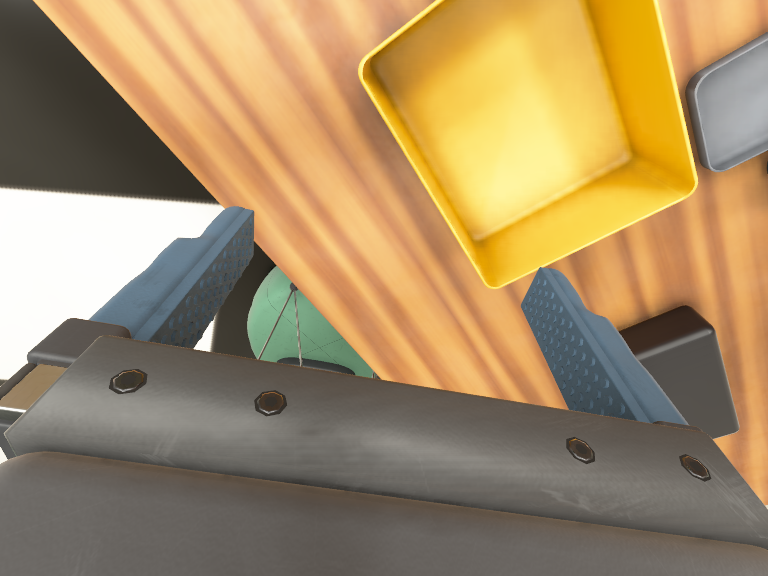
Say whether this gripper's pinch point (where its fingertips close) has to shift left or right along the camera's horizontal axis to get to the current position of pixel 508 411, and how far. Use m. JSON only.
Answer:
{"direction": "right", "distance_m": 0.017}

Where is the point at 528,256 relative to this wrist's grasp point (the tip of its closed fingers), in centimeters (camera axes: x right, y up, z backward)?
(13.1, 1.9, -20.9)

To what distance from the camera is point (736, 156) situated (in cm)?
37.5

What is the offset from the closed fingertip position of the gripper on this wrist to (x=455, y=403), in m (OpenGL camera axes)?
(0.007, -0.031, 0.086)

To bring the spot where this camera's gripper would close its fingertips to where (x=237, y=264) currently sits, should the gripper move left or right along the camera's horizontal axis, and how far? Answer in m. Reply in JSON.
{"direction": "left", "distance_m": 0.055}

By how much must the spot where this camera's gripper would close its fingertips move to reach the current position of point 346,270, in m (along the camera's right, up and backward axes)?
(-0.050, 0.010, -0.313)

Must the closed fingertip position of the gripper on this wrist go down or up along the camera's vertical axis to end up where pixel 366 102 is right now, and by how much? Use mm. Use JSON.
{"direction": "up", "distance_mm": 165}

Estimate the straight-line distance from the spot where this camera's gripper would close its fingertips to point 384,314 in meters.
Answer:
0.351

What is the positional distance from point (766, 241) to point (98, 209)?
164.5 centimetres

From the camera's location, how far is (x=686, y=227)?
0.424 metres

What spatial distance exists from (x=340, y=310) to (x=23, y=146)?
1.338 m

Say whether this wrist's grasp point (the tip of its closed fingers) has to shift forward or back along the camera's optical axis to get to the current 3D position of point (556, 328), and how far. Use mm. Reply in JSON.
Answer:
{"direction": "back", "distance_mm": 21}

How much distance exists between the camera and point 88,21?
1.095 feet

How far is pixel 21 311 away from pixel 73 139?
833 mm

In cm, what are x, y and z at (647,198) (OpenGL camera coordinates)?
(22.4, 7.6, -32.7)

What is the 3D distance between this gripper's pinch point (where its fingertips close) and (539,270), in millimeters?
56

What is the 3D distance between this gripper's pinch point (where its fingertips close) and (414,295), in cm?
33.2

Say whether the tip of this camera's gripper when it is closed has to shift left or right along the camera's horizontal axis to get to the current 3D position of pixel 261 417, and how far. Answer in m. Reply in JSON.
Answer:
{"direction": "left", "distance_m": 0.023}

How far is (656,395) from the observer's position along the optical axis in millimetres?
99

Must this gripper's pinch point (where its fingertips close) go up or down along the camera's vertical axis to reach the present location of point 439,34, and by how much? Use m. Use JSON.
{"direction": "up", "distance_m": 0.207}
